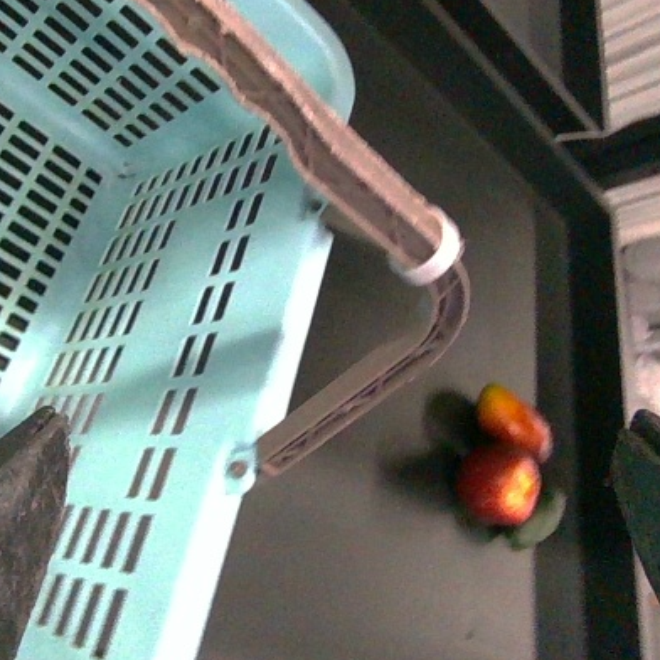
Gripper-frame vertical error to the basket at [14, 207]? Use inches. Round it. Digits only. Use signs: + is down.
4
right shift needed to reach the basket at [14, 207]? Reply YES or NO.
NO.
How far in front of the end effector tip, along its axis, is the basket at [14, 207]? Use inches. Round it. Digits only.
12
